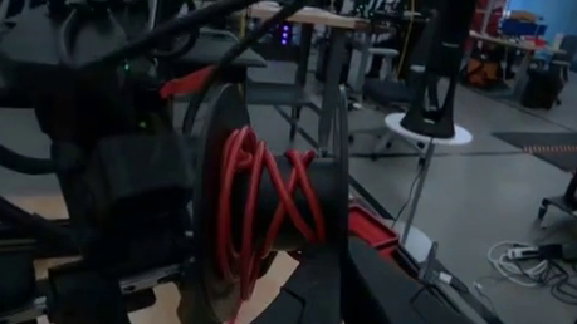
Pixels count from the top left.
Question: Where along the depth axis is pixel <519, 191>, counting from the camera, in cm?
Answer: Roughly 289.4 cm.

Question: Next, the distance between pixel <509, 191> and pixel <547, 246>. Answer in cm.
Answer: Close to 78.7 cm.

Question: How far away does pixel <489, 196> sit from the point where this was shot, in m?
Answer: Around 2.775 m.

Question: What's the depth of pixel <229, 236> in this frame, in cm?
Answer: It's 11.6 cm away.

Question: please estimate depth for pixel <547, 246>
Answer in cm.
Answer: Roughly 215.1 cm.

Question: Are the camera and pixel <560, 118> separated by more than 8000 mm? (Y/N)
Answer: N

